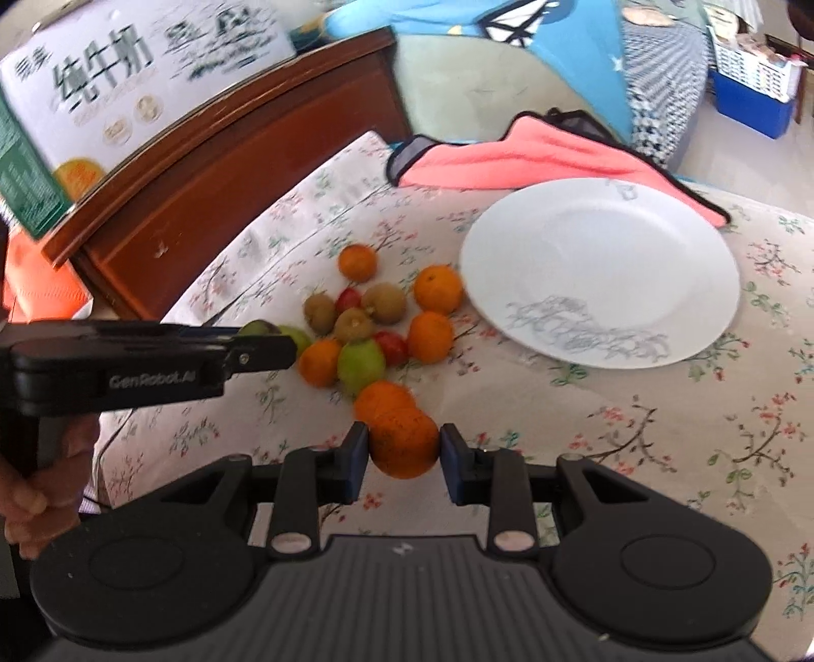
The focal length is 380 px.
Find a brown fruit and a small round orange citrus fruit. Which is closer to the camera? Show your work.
Brown fruit: at (382, 302), depth ≈ 25.2 cm
Small round orange citrus fruit: at (405, 444), depth ≈ 12.7 cm
Comparison: 12.7 < 25.2
Answer: small round orange citrus fruit
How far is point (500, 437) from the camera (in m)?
0.187
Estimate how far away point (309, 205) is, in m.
0.393
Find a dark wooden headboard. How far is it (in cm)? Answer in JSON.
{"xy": [162, 217], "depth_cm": 31.3}
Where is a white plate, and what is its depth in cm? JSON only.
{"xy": [591, 272], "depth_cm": 23.2}
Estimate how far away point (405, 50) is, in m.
0.401
